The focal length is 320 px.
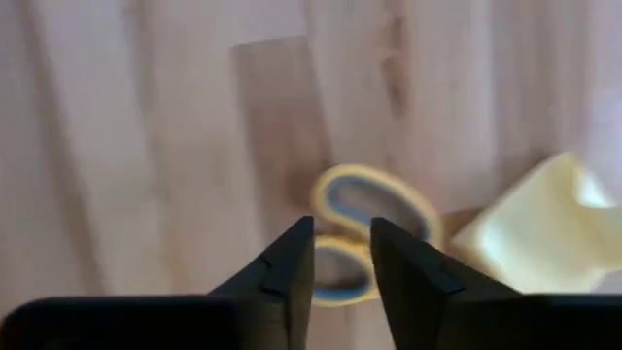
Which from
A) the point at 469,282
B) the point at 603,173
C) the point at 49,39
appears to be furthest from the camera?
the point at 603,173

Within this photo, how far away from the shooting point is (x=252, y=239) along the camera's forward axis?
6.61 inches

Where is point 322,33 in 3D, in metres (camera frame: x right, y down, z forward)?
(0.002, -0.070, 0.153)

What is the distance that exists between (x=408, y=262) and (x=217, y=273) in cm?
12.7

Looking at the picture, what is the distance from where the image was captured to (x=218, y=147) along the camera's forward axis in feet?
0.524

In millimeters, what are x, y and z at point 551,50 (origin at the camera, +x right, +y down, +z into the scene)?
(119, -64, 158)

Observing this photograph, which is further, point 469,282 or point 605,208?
point 605,208

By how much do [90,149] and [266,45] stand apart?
103 millimetres

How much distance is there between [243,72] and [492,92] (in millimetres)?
126

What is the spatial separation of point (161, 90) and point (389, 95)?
11.3 centimetres

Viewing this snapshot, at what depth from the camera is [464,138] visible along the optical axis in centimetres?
16.4

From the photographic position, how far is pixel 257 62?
15.4cm

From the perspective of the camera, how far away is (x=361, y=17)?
0.153 meters

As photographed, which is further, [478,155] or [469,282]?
[478,155]

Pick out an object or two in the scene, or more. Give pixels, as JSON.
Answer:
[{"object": "orange-handled scissors", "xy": [364, 226]}]

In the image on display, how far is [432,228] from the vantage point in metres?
0.170

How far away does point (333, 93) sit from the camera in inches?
6.21

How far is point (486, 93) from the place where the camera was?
0.160 m
